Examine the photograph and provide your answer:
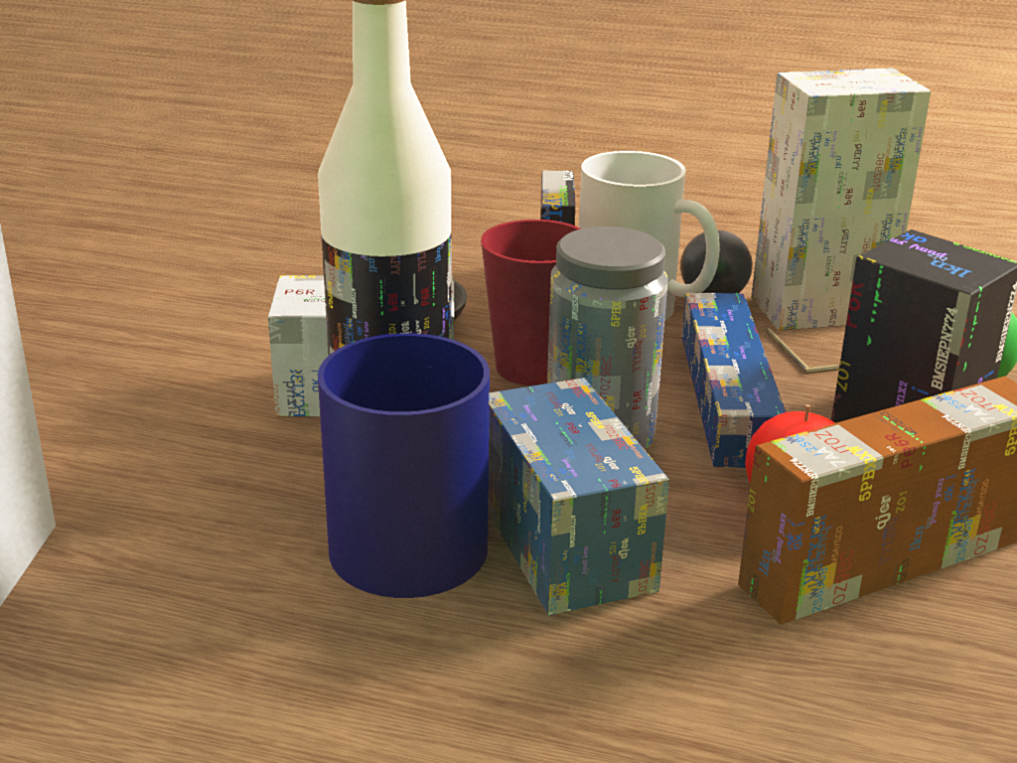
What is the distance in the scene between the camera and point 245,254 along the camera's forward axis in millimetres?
1108

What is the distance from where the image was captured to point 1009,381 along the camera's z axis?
0.740m

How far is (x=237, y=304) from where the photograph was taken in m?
1.022

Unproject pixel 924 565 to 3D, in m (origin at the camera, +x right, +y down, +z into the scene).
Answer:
(0.231, 0.102, 0.725)

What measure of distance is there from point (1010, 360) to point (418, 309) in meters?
0.416

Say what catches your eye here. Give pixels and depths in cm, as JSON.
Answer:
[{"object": "jar", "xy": [611, 320], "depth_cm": 77.3}, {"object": "hex key", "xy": [798, 359], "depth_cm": 94.8}]

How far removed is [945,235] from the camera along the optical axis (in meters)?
1.170

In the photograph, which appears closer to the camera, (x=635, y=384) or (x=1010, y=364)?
(x=635, y=384)

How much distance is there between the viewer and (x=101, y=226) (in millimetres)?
1159

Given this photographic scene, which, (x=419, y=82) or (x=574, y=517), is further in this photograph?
(x=419, y=82)

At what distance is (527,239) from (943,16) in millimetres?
1252

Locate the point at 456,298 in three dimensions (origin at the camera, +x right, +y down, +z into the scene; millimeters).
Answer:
(-40, -63, 998)

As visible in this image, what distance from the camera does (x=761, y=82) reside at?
1.594 m

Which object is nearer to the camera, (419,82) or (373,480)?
(373,480)

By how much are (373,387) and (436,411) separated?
9.3 cm

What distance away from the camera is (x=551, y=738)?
2.014ft

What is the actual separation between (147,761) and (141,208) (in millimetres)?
709

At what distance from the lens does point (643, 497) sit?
67.6cm
